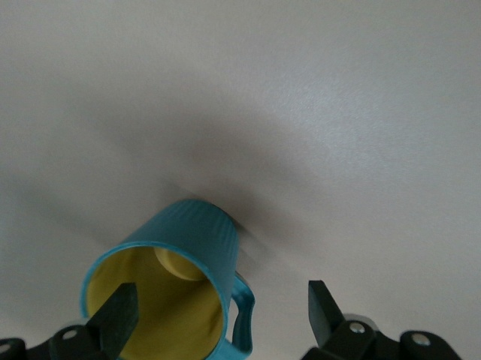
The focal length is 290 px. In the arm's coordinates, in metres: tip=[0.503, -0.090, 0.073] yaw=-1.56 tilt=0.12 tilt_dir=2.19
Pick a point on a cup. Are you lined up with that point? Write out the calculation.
Cup: pixel (191, 305)
Where the gripper would land: (223, 286)
Gap right in the image: about -0.030 m
Gap up in the image: about -0.041 m
Image right, in the arm's axes = (cos(yaw), sin(yaw)) = (cos(-1.56), sin(-1.56)) = (0.011, -1.000)
Image up, in the arm's axes = (-sin(yaw), cos(yaw)) = (1.000, 0.011)
Move = gap right * image right + gap up * image up = -0.030 * (0.011, -1.000) + (-0.041) * (1.000, 0.011) = (-0.041, 0.030) m
Target = tip + move = (0.503, -0.090) + (-0.041, 0.030) = (0.462, -0.060) m
Length of the move = sqrt((-0.041)^2 + 0.030^2) = 0.051 m
Lined up (within 0.02 m)? 0.051 >= 0.02, so no
